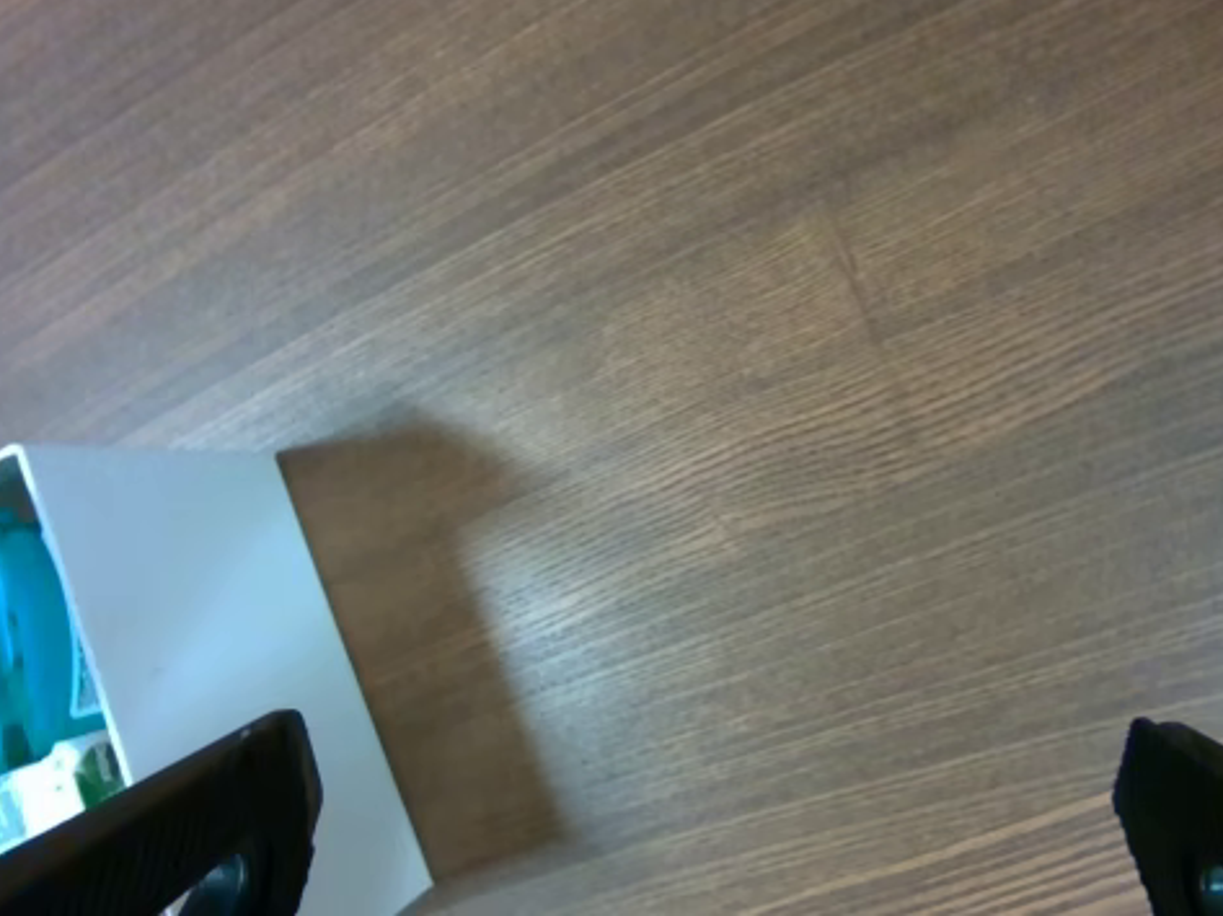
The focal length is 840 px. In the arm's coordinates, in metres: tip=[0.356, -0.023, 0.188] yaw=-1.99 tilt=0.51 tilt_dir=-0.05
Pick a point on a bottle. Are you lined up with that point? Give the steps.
Bottle: pixel (9, 699)
Going straight down, the gripper lands at: (858, 575)
Offset right in the image ≈ -0.225 m
Offset up in the image ≈ -0.028 m
Image right, in the arm's axes = (cos(yaw), sin(yaw)) = (cos(-1.99), sin(-1.99)) = (-0.407, -0.913)
Image up, in the arm's axes = (-sin(yaw), cos(yaw)) = (0.913, -0.407)
Move = offset right × image right + offset up × image up = -0.225 × (-0.407, -0.913) + (-0.028) × (0.913, -0.407) = (0.066, 0.217) m
Goal = tip + move = (0.356, -0.023) + (0.066, 0.217) = (0.422, 0.194) m
Length of the move = √(0.066² + 0.217²) = 0.227 m
Lined up (within 0.02 m)? 0.227 ≥ 0.02, so no
